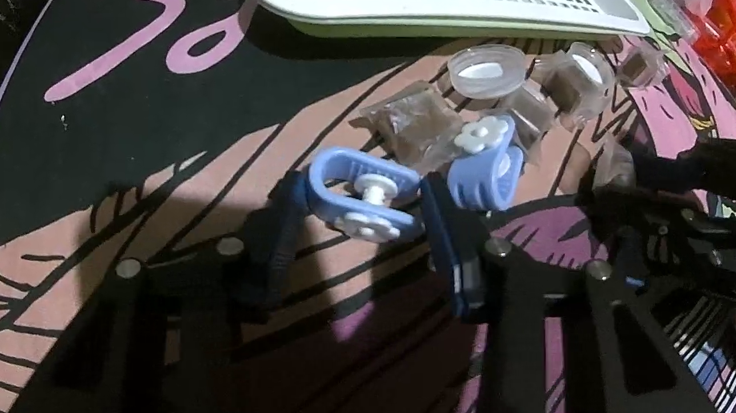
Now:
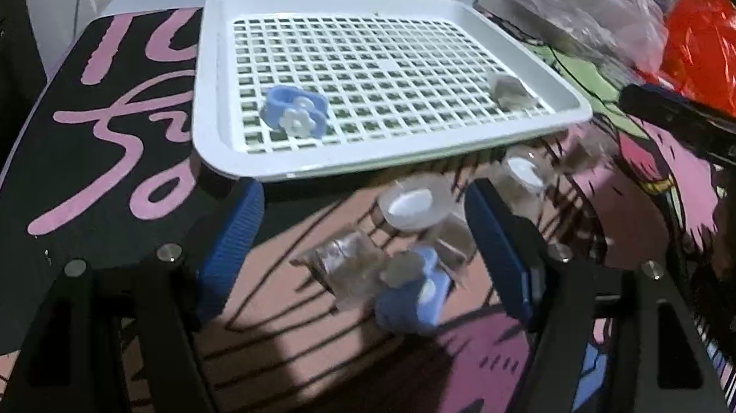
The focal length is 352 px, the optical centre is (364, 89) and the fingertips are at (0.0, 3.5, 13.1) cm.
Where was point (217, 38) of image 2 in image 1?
out of view
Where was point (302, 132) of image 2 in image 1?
out of view
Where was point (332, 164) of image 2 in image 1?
[403, 14]
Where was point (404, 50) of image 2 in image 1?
out of view
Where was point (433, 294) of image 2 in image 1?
[507, 169]
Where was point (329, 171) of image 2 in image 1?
[398, 23]
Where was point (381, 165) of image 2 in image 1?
[452, 26]
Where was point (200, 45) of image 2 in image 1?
out of view
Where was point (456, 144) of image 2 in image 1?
[528, 18]
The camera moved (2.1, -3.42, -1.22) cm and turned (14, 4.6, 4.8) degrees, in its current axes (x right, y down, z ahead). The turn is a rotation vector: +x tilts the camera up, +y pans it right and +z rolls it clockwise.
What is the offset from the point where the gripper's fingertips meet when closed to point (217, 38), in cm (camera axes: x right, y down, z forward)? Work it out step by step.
Match in image 1: out of view, so can't triangulate
Estimated depth ≈ 25.8 cm
Right of the camera ≈ -11.6 cm
Down from the camera ≈ -4.0 cm
Offset = (right, down, depth) - fingertips = (-11.6, -4.0, 25.8) - (0.0, 3.5, 13.1) = (-11.6, -7.5, 12.7) cm
Would closing now pinch that exact spot? no
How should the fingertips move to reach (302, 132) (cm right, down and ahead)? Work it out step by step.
Match in image 1: out of view, so can't triangulate
Estimated depth ≈ 21.5 cm
Right of the camera = (x - centre x) * depth / focal length = (302 - 364) * 21.5 / 352 = -3.8 cm
Down from the camera = (y - centre y) * depth / focal length = (132 - 89) * 21.5 / 352 = 2.6 cm
Offset = (right, down, depth) - fingertips = (-3.8, 2.6, 21.5) - (0.0, 3.5, 13.1) = (-3.8, -0.9, 8.4) cm
Would closing now pinch that exact spot? no
